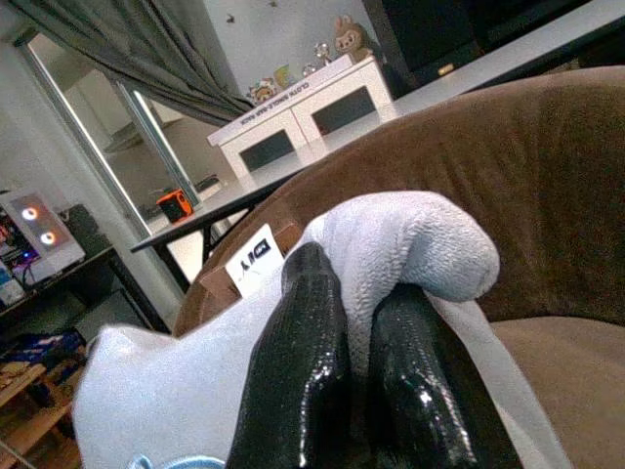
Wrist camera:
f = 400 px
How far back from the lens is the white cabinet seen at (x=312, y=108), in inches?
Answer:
The depth is 57.4in.
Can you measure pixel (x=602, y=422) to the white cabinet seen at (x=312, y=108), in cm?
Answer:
That's roughly 127.5cm.
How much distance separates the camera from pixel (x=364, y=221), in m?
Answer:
0.079m from the camera.
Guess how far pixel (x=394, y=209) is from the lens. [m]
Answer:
0.077m or so.
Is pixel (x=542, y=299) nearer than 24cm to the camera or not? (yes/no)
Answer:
No
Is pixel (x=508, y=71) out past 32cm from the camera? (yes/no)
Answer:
Yes
